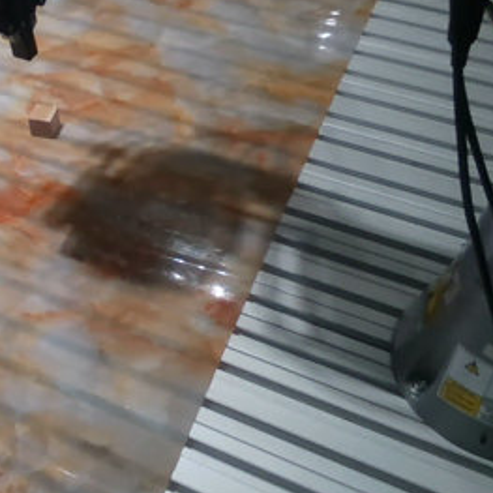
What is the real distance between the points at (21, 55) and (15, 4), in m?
0.060
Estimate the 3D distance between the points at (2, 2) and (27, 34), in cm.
5.1
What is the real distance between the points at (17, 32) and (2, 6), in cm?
3.3
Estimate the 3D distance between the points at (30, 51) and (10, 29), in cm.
5.4
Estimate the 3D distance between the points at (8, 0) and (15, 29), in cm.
3.1
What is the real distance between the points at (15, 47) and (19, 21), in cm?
2.9
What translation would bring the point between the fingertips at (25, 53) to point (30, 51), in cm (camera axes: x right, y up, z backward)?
0.6, 0.2, 0.1
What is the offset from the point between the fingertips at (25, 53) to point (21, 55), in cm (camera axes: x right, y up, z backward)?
-0.2, -0.5, 1.6
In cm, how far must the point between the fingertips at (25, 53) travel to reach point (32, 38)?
2.2
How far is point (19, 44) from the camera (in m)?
0.818
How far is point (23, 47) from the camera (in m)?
0.822
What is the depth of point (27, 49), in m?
0.824
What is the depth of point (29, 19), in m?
0.818
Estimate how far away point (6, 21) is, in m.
0.790
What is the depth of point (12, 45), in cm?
81.8
